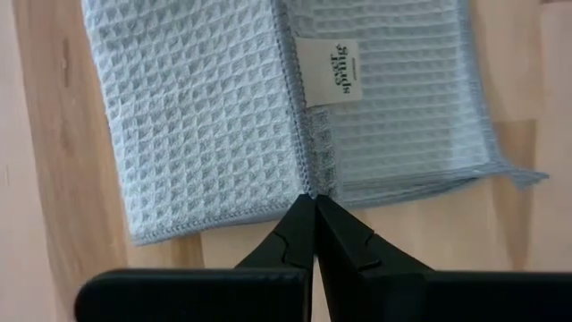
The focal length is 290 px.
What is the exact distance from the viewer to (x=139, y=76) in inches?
6.06

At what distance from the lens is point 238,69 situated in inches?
5.79

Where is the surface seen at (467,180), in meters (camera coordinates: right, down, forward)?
(0.114, 0.010, 0.183)

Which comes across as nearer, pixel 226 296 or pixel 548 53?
pixel 226 296

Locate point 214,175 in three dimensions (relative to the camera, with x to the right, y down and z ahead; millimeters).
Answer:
(-39, 6, 150)

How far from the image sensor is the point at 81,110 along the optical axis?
17.3 centimetres

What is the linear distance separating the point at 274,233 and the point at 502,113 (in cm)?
20.2

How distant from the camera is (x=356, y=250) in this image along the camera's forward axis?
0.215ft

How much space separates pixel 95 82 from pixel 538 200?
30.2 cm

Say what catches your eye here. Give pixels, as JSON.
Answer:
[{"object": "small white tag", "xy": [328, 70]}]

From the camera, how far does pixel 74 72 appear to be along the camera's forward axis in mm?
173

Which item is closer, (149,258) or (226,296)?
(226,296)

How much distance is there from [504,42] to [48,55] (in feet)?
0.97

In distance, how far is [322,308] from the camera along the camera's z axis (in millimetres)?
184

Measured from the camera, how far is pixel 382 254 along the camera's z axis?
2.51 inches

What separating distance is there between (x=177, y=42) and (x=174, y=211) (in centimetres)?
8.9

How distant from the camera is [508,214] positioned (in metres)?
0.19
